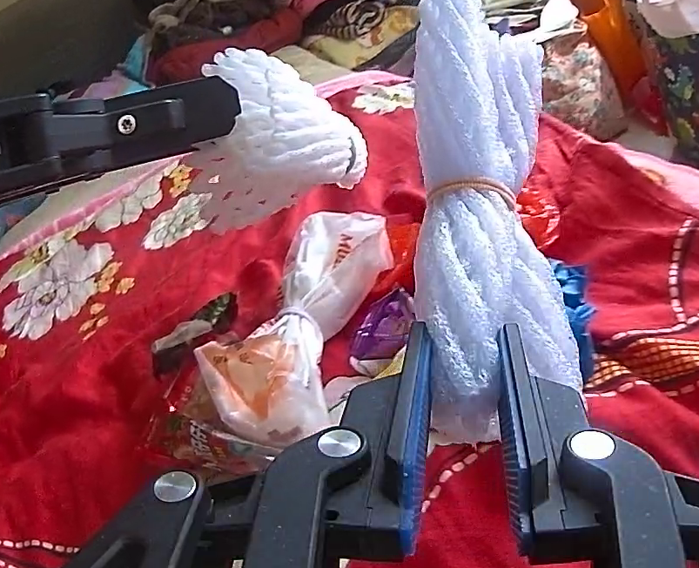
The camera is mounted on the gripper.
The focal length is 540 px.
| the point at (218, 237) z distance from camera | 0.512 meters |
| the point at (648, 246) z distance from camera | 0.298 meters |
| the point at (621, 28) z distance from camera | 1.321 meters |
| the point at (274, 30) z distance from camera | 1.538 meters |
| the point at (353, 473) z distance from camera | 0.081 meters |
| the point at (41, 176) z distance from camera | 0.105 meters |
